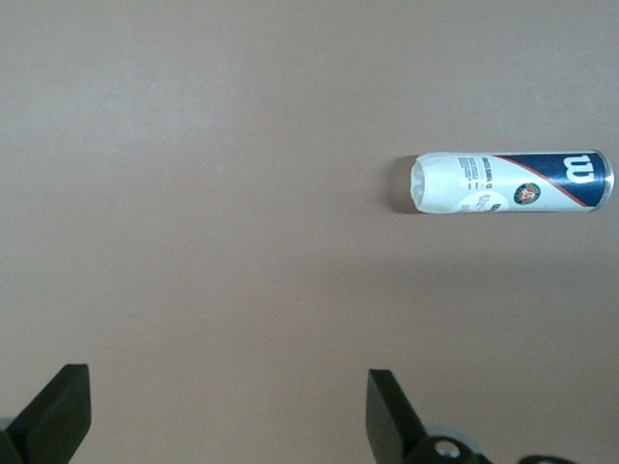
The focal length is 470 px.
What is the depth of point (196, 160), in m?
0.624
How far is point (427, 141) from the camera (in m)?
0.611
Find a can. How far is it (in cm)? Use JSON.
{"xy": [526, 181], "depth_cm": 54.1}
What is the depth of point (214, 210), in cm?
63.3
